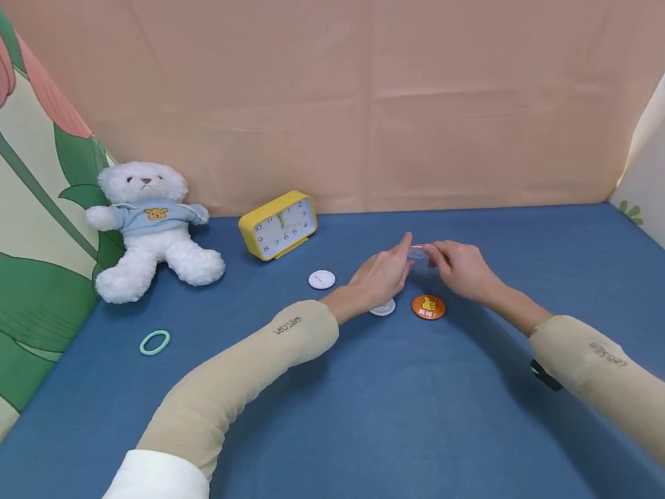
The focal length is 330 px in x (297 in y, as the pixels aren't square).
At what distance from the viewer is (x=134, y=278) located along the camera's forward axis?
51.3 centimetres

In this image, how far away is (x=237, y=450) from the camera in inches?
15.17

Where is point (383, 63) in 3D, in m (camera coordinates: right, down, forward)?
(0.077, -0.311, 0.499)

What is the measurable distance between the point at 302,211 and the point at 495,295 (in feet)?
1.246

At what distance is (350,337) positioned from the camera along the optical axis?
0.500 m

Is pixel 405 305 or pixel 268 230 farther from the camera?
pixel 268 230

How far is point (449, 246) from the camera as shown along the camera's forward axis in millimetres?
497

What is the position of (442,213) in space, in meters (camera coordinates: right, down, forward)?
(0.249, -0.090, 0.760)

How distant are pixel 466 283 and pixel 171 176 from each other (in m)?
0.570

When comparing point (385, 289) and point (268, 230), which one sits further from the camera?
point (268, 230)

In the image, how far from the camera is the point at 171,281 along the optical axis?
1.980 feet

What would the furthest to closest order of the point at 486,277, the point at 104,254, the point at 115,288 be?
the point at 104,254
the point at 115,288
the point at 486,277

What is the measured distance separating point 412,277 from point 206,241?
1.425 feet

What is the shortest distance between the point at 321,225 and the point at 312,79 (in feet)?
1.013

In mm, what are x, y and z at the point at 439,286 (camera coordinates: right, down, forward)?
(178, 69, 558)

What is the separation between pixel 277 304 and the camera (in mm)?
550

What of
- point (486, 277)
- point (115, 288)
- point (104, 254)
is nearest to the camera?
point (486, 277)

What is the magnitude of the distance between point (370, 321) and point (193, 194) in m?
0.478

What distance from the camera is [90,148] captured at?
0.607 m

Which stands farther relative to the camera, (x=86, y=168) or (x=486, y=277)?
(x=86, y=168)

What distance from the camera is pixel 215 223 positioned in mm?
739

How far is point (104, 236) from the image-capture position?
1.971ft

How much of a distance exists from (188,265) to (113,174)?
0.844ft
